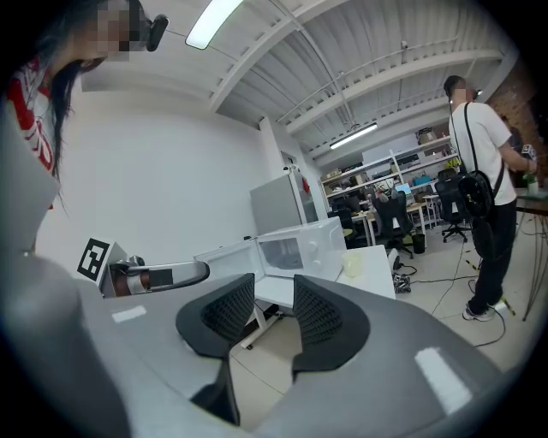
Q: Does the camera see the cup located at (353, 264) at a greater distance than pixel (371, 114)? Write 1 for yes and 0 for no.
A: 0
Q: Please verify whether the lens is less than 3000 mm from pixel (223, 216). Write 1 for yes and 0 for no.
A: 1
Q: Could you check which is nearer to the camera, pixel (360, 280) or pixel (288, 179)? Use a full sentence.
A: Looking at pixel (360, 280) and pixel (288, 179), what sits nearer the lens is pixel (360, 280).
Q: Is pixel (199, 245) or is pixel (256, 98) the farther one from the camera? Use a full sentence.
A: Of pixel (199, 245) and pixel (256, 98), the more distant from the viewpoint is pixel (256, 98).
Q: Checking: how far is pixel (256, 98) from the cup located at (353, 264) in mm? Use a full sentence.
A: From pixel (256, 98) to the cup located at (353, 264) it is 2289 mm.
